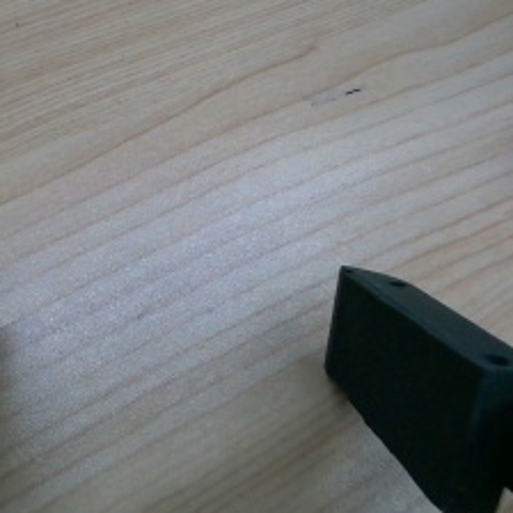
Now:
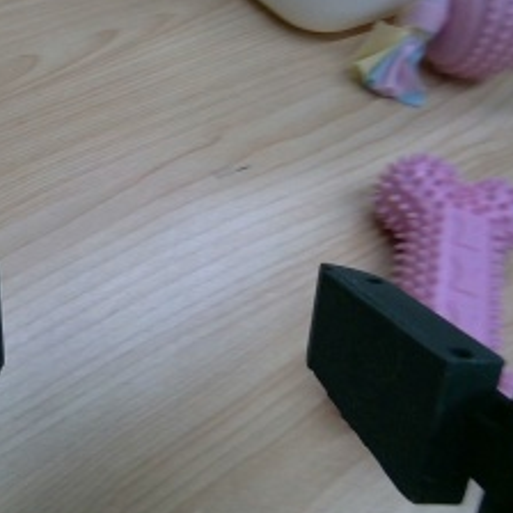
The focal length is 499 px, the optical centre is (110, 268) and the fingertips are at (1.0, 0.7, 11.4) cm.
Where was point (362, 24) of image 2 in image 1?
out of view
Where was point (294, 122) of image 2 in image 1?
[430, 26]
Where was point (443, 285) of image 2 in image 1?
out of view
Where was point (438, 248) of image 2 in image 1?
out of view
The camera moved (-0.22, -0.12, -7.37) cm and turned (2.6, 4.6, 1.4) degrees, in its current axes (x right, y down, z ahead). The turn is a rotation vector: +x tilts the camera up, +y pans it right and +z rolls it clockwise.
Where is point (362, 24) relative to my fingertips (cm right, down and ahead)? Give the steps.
Match in image 1: out of view, so can't triangulate
Depth ≈ 27.0 cm
Right of the camera ≈ 13.8 cm
Down from the camera ≈ -13.4 cm
Offset = (right, down, depth) - fingertips = (13.8, -13.4, 27.0) - (1.0, 0.7, 11.4) = (12.8, -14.1, 15.6) cm
Would the fingertips close on that exact spot? no
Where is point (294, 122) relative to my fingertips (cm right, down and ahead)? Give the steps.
Match in image 1: (430, 26)
Lens distortion: small
Without the rotation = (430, 26) rotated by (-2.6, -4.6, -1.4) degrees = (365, 57)
Shift in x = 365 - 294 = 71 px
Pixels from centre = 365 - 110 = 255 px
Depth = (focal length * move right - pixels from centre * move ahead) / shift = (499 * (-0.22) - 255 * (-7.37)) / 71 = (-109.78 - (-1879.35)) / 71 = 1769.57 / 71 = 24.9 cm
Right of the camera = (x - centre x) * depth / focal length = (294 - 110) * 24.9 / 499 = 9.2 cm
Down from the camera = (y - centre y) * depth / focal length = (122 - 268) * 24.9 / 499 = -7.3 cm
Offset = (right, down, depth) - fingertips = (9.2, -7.3, 24.9) - (1.0, 0.7, 11.4) = (8.2, -8.0, 13.5) cm
Would the fingertips close on that exact spot? no
